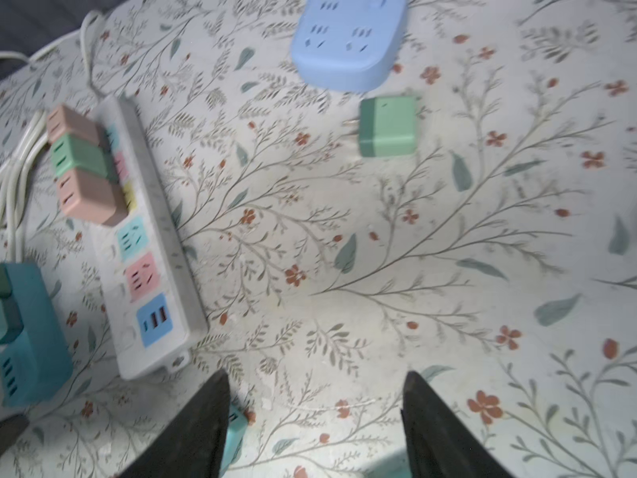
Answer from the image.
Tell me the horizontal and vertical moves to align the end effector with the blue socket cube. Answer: right 33 mm, then up 121 mm
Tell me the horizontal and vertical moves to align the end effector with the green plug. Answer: right 61 mm, then up 62 mm
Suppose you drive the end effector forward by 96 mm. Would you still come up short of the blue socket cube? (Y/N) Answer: Y
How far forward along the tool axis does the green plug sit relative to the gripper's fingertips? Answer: ~165 mm
